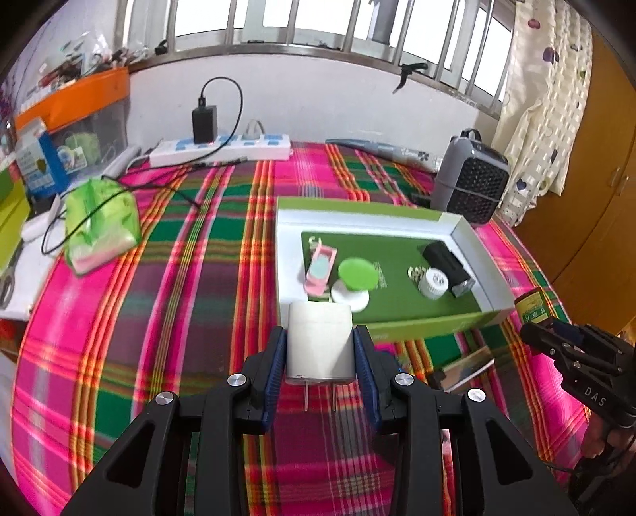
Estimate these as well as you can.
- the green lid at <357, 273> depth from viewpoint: 188 mm
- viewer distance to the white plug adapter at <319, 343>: 111 mm
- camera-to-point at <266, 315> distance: 187 mm
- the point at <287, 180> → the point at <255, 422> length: 323 mm
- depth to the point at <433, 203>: 316 mm
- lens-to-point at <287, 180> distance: 334 mm
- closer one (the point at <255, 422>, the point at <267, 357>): the point at <255, 422>
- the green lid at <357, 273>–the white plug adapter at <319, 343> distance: 89 mm
